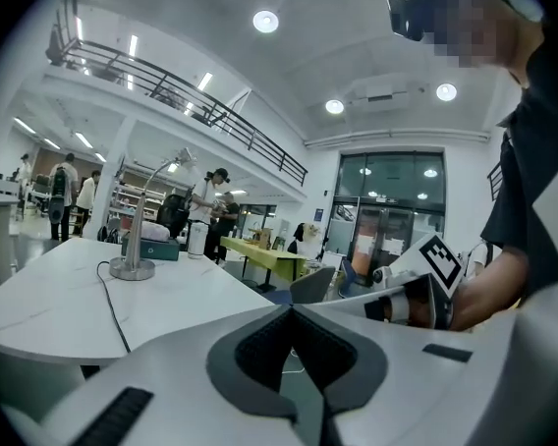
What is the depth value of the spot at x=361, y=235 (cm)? 419.7
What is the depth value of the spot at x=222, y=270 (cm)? 63.4
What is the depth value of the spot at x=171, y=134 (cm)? 234.0
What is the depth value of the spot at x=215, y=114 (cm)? 323.0
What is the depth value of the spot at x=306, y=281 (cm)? 90.4
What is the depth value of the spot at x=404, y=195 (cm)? 355.3
